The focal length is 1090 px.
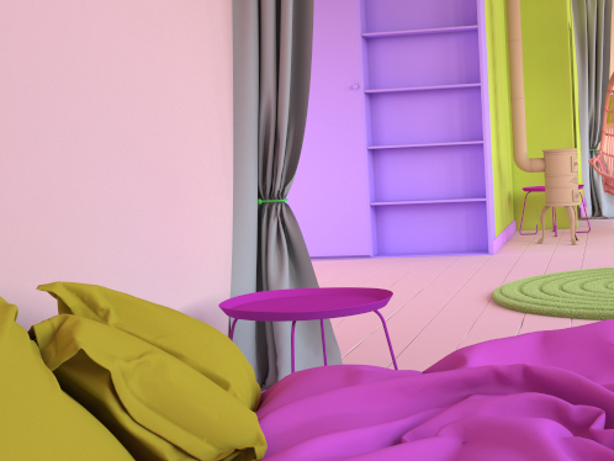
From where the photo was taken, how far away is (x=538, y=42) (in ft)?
35.2

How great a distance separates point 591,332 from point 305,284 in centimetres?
198

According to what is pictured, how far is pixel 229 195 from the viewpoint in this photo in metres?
4.40

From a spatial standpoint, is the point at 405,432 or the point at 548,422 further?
the point at 405,432

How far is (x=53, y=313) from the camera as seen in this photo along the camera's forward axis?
303 centimetres

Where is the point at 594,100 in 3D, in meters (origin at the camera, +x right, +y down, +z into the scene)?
(3.20, -1.45, 11.94)

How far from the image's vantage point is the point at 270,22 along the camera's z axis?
14.6 feet

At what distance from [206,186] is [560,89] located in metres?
7.29

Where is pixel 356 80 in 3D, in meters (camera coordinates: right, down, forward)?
(0.41, -1.24, 9.03)

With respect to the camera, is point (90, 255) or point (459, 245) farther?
point (459, 245)

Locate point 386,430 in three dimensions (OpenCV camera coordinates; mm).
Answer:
(163, 407, 2245)

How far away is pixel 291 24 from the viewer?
14.6 ft

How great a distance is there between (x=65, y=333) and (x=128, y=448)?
293mm

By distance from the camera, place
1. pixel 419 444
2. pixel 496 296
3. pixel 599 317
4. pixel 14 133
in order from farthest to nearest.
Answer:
1. pixel 496 296
2. pixel 599 317
3. pixel 14 133
4. pixel 419 444

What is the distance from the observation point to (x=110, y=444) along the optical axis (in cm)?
201

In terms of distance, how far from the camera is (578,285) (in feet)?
21.4

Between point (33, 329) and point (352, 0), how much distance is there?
7193 mm

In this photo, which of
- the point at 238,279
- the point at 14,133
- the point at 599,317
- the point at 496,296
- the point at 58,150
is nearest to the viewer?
the point at 14,133

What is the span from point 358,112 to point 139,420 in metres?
7.08

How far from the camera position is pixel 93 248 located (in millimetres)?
3255

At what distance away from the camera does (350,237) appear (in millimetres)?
9164

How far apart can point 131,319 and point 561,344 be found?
41.2 inches

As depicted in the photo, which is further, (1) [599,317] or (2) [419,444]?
(1) [599,317]
